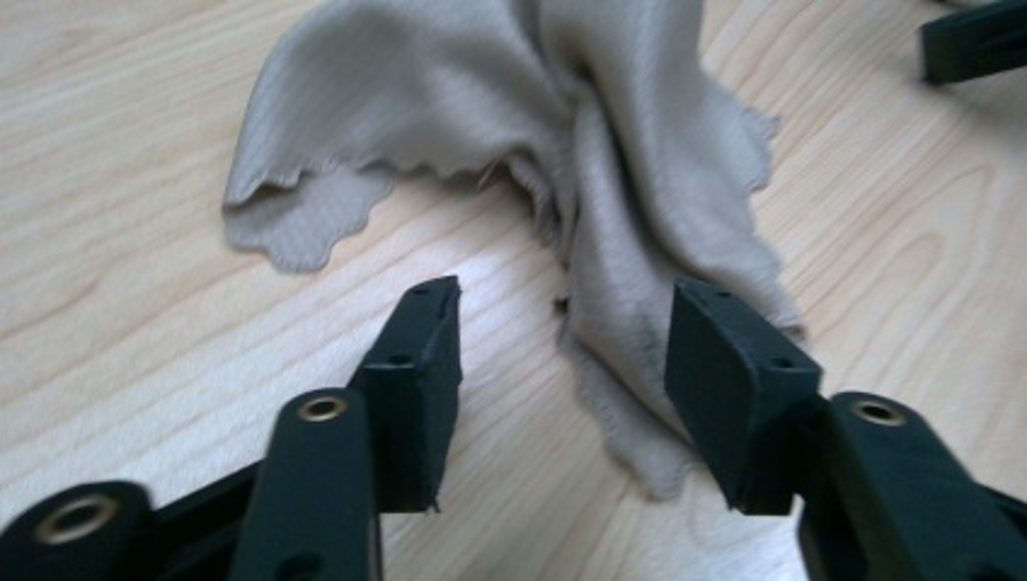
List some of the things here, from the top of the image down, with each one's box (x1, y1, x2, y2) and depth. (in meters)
gray cloth: [225, 0, 802, 499]; 0.120 m
black plastic part: [920, 0, 1027, 85]; 0.183 m
black plastic part: [349, 276, 463, 513]; 0.080 m
black plastic part: [666, 278, 824, 516]; 0.082 m
black plastic part: [228, 390, 380, 581]; 0.058 m
black plastic part: [799, 392, 1027, 581]; 0.058 m
black plastic part: [155, 462, 259, 581]; 0.070 m
black plastic part: [0, 482, 155, 581]; 0.058 m

